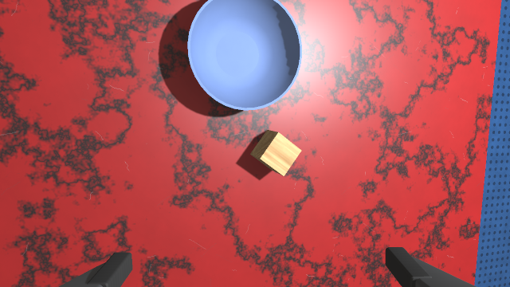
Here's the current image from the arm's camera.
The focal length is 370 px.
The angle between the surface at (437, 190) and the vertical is 90°.
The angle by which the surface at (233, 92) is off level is 48°.
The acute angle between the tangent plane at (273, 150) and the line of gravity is 90°.
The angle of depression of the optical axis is 70°.
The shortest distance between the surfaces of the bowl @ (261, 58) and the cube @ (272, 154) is 4cm.
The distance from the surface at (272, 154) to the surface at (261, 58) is 13cm.
